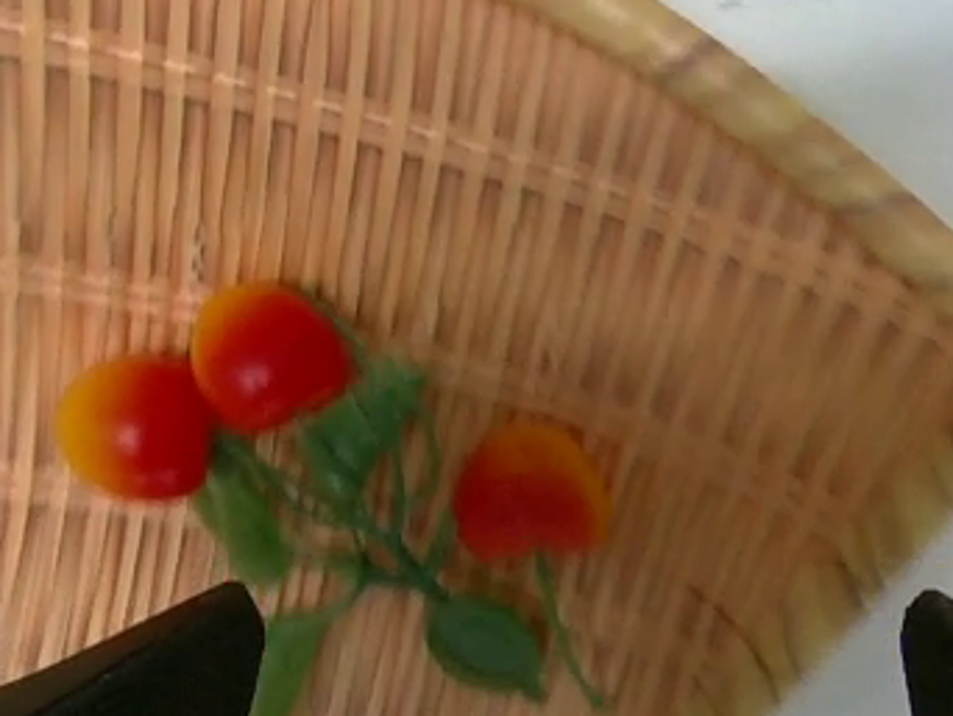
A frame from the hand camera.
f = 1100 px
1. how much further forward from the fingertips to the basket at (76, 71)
6.5cm from the fingertips.
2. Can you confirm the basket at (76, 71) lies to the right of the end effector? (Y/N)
N
